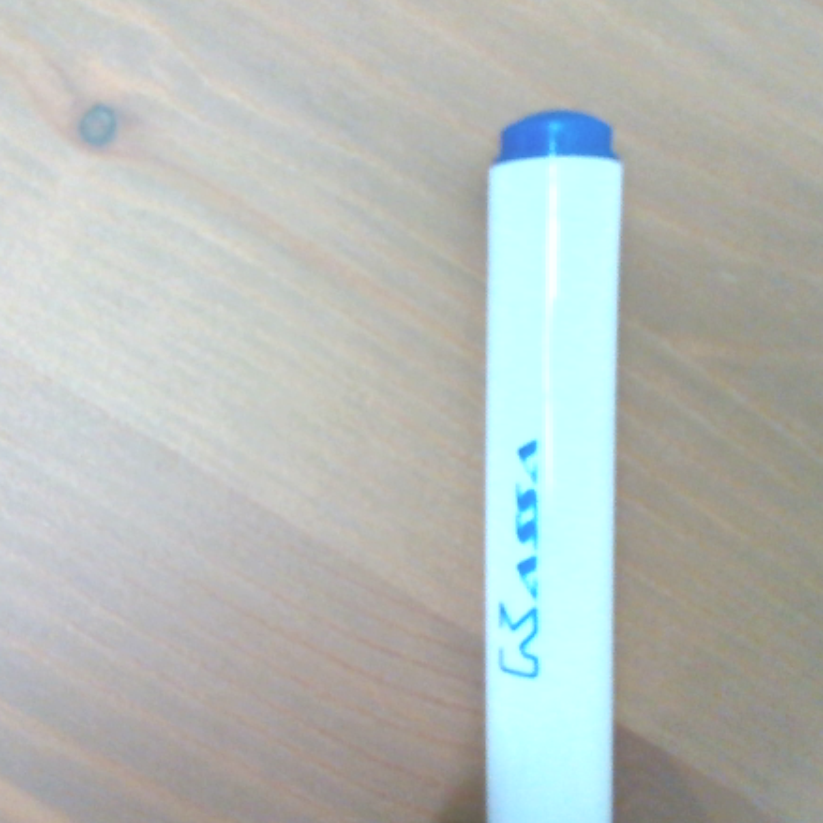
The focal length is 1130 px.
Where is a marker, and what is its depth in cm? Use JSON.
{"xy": [553, 379], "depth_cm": 13.3}
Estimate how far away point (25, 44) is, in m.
0.147
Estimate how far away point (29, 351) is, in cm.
14.9
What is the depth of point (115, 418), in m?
0.149
